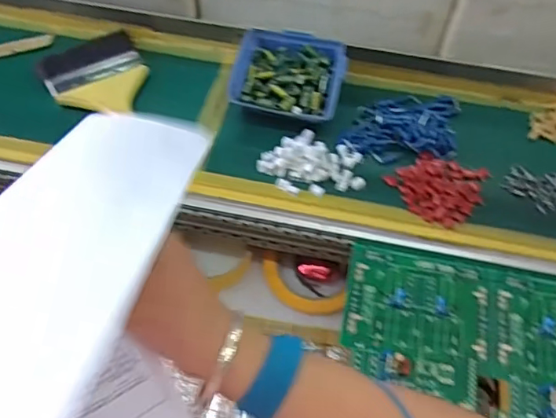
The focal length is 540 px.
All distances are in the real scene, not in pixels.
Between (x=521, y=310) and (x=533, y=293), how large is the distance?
20mm

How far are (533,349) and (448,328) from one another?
0.07m

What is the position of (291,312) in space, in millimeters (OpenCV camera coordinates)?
(13, 100, 521)

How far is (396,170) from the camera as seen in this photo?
503 millimetres

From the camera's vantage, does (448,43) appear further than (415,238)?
Yes

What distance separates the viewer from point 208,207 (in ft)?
1.57

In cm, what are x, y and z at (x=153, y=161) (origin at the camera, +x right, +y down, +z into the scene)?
(-5.6, -2.1, 24.2)

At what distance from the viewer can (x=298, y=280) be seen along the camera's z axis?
21.16 inches

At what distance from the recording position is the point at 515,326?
1.436 feet

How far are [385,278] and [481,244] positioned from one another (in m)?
0.09

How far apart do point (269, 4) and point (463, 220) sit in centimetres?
35.5

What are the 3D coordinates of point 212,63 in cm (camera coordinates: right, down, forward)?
(-7.2, -16.0, 59.1)

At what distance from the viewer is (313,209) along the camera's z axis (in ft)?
1.58

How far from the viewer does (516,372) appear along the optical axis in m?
0.42

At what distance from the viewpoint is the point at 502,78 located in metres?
0.57

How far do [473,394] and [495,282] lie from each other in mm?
97

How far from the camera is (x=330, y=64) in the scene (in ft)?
1.73

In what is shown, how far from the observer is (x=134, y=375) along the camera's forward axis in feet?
0.94

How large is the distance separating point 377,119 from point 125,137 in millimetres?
317

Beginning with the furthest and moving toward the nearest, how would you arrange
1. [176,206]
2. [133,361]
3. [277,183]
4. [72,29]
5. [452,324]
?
1. [72,29]
2. [277,183]
3. [452,324]
4. [133,361]
5. [176,206]

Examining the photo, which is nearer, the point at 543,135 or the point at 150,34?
the point at 543,135

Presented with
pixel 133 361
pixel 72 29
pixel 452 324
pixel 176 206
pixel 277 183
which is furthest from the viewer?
pixel 72 29

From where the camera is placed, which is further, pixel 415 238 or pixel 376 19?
pixel 376 19
